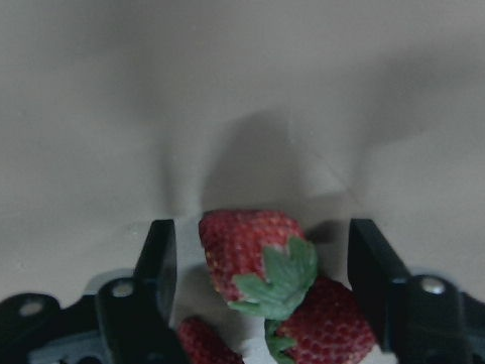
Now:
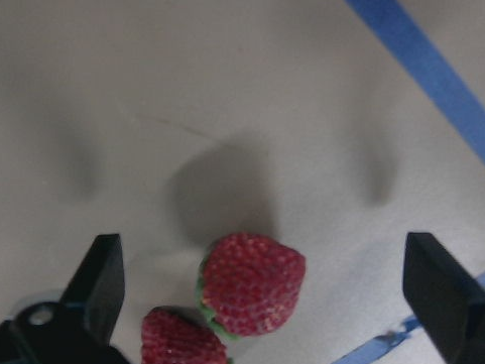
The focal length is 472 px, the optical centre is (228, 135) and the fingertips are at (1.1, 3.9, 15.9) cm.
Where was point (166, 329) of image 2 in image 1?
[201, 339]
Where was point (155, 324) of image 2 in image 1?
[192, 331]
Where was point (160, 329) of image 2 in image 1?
[196, 337]
